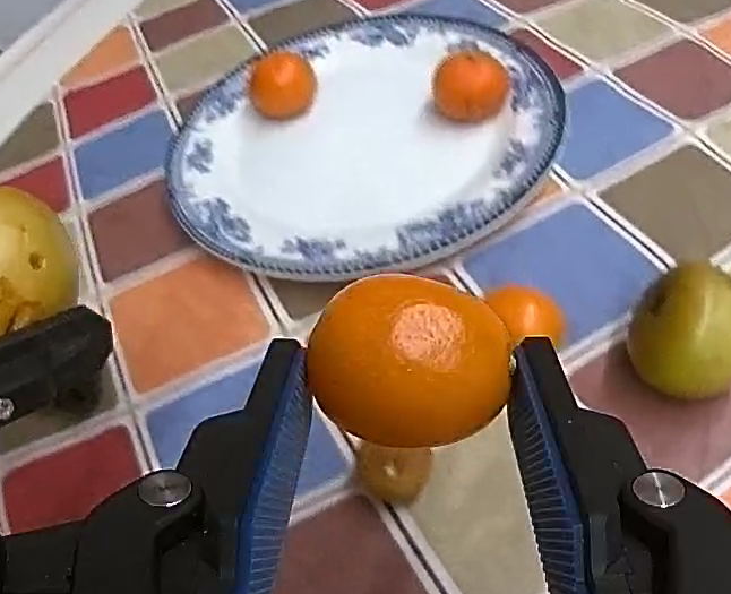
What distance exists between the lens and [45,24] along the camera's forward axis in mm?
580

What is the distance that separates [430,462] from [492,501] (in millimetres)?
27

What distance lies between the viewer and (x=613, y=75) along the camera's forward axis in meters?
0.375

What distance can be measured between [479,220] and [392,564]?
0.502 ft

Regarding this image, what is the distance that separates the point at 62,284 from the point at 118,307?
0.173 metres

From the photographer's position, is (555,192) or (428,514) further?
(555,192)

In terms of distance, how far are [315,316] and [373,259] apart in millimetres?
36

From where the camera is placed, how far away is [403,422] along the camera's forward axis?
0.362ft

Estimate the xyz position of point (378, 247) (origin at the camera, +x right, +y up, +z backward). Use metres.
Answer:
(0.006, 0.022, -0.310)

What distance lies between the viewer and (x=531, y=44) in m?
0.409

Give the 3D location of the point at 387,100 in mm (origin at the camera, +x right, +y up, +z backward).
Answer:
(12, 113, -391)

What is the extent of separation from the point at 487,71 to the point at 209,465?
306 millimetres

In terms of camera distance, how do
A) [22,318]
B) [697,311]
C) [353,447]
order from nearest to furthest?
[22,318]
[697,311]
[353,447]

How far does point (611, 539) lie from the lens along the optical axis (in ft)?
0.234

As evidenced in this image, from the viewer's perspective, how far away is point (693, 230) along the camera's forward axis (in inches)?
11.55

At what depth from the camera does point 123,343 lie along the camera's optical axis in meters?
0.317

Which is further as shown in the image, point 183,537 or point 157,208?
point 157,208

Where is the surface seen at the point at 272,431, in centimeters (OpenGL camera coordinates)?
(-1.3, -1.8, -9.3)

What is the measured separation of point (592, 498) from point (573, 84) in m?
0.345

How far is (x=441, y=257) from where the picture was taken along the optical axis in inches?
12.32

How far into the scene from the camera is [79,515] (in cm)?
26.1

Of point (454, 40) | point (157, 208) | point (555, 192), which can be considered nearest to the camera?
point (555, 192)

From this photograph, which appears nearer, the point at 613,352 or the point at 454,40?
the point at 613,352
